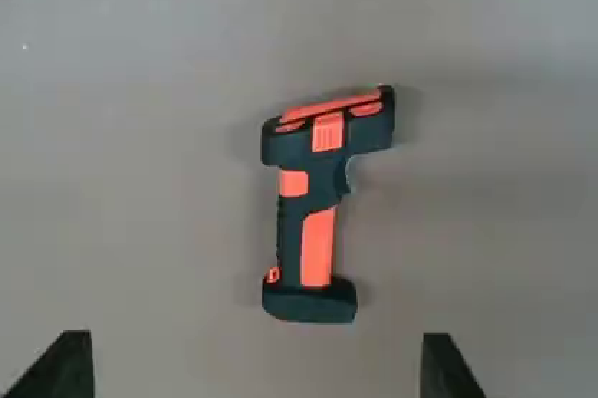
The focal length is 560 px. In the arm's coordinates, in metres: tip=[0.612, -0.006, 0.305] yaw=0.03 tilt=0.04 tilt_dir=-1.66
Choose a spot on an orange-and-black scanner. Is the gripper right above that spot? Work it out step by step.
Orange-and-black scanner: at (311, 141)
Where the gripper would land: (286, 167)
Offset right in the picture: about 0.019 m
Offset up in the picture: about 0.020 m
Picture right, in the arm's axes = (cos(yaw), sin(yaw)) = (cos(0.03), sin(0.03)) = (1.000, 0.030)
Picture up, in the arm's axes = (-sin(yaw), cos(yaw)) = (-0.030, 1.000)
Move = offset right * picture right + offset up * picture up = 0.019 * (1.000, 0.030) + 0.020 * (-0.030, 1.000) = (0.018, 0.021) m
Goal = tip + move = (0.612, -0.006) + (0.018, 0.021) = (0.630, 0.015) m
Length of the move = sqrt(0.018^2 + 0.021^2) = 0.028 m
Lined up (within 0.02 m)? 0.028 >= 0.02, so no
